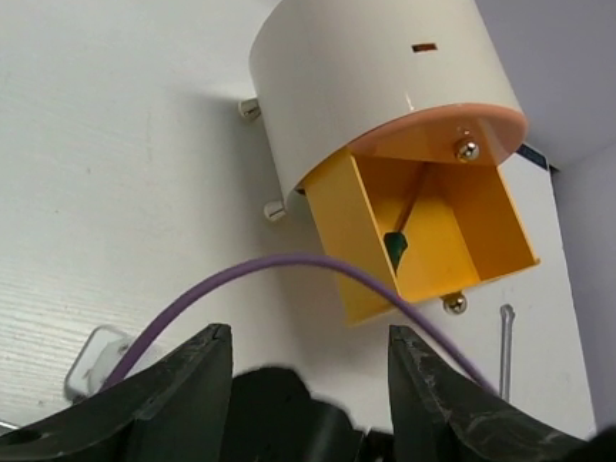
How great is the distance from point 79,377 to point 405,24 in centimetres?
36.3

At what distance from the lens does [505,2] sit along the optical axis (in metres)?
0.765

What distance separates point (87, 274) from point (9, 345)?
8.5 centimetres

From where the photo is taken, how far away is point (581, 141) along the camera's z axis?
1013 millimetres

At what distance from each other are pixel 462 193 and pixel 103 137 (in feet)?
1.238

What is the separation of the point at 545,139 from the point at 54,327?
2.887ft

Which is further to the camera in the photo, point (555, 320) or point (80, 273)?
point (555, 320)

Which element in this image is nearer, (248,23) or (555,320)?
(248,23)

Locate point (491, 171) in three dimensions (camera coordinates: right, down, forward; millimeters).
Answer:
(195, -62, 593)

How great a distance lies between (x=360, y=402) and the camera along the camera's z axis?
588 mm

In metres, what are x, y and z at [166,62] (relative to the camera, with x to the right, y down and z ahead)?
(-0.152, -0.181, 0.621)

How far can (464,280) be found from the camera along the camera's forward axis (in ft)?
1.968

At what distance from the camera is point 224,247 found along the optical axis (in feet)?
1.874

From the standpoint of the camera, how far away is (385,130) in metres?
0.447

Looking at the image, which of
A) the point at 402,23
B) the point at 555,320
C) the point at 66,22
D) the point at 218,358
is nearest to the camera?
the point at 218,358

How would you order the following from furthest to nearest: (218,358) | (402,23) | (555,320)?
(555,320), (402,23), (218,358)

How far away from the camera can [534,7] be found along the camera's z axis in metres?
0.769

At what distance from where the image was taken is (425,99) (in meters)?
0.444

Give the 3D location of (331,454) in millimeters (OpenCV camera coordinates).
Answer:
(11, 105, 255)

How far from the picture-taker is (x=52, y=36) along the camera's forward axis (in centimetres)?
55.5

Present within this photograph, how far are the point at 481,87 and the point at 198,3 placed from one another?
376 millimetres

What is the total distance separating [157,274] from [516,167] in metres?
0.691

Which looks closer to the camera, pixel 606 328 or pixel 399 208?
pixel 399 208
